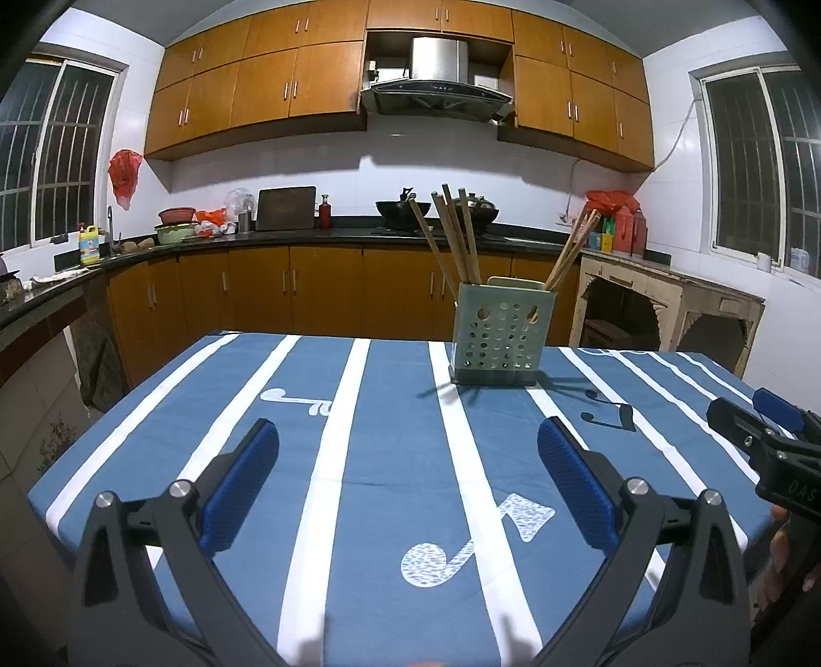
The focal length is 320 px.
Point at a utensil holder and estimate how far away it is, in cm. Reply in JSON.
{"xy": [503, 318], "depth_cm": 40.2}
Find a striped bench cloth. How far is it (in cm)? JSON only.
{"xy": [409, 529], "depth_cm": 21.1}
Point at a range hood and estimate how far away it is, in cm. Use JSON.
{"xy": [437, 89], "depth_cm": 132.5}
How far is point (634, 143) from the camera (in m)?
1.440
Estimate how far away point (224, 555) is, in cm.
15.9
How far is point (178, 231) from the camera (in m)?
1.653
